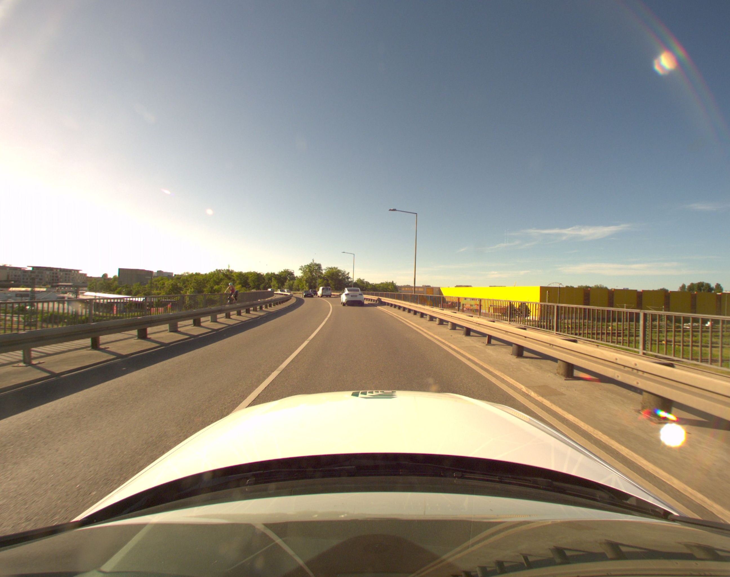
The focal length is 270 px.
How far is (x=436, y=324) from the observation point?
10849 millimetres

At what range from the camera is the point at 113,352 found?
6365 millimetres

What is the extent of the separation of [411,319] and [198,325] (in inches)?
351

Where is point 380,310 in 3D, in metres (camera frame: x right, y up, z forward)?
(0.73, -1.59, 18.51)

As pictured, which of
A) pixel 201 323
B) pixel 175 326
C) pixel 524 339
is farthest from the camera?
pixel 201 323

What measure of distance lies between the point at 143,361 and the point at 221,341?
227 cm

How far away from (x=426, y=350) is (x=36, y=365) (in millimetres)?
7879

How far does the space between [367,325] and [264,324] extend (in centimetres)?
467

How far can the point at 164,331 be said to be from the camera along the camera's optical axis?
9087mm

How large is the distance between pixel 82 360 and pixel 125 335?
283cm

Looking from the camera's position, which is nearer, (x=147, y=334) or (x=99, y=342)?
(x=99, y=342)

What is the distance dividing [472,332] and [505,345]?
84.0 inches

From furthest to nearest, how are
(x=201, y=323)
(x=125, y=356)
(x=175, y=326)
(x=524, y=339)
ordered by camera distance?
1. (x=201, y=323)
2. (x=175, y=326)
3. (x=125, y=356)
4. (x=524, y=339)

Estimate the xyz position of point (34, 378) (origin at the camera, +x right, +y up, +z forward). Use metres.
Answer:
(-5.73, -1.55, 4.66)

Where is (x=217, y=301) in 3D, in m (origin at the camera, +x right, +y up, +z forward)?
(-10.06, -0.94, 18.04)

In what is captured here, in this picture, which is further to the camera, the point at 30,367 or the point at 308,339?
the point at 308,339

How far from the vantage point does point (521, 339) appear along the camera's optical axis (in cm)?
509

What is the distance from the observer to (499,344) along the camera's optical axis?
6889mm

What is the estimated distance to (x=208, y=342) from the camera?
808 centimetres

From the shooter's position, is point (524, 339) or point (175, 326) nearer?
point (524, 339)

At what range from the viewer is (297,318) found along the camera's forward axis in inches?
566

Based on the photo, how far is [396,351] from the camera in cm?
658

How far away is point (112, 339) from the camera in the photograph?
25.3ft
